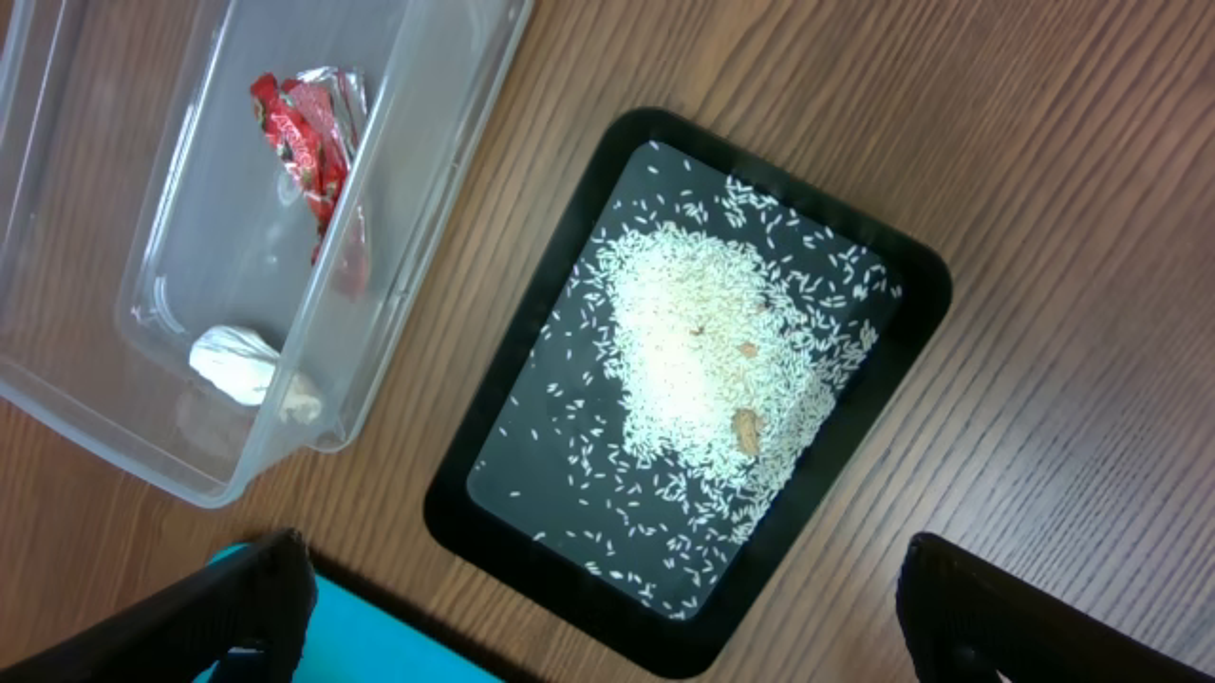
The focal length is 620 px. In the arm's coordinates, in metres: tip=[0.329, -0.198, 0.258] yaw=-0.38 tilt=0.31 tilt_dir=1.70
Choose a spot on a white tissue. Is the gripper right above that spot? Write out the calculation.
White tissue: at (234, 359)
Going straight down, the gripper lands at: (676, 329)
Gap right in the picture ≈ -0.268 m
Gap up in the picture ≈ -0.023 m
Picture right, in the arm's axes = (cos(yaw), sin(yaw)) = (cos(-0.38), sin(-0.38)) = (0.929, -0.371)
Picture up, in the arm's axes = (-sin(yaw), cos(yaw)) = (0.371, 0.929)
Move = gap right × picture right + gap up × picture up = -0.268 × (0.929, -0.371) + (-0.023) × (0.371, 0.929) = (-0.258, 0.078) m
Goal = tip + move = (0.329, -0.198) + (-0.258, 0.078) = (0.071, -0.120) m
Distance to move = √((-0.258)² + 0.078²) = 0.270 m
Lined up (within 0.02 m)? 0.270 ≥ 0.02, so no
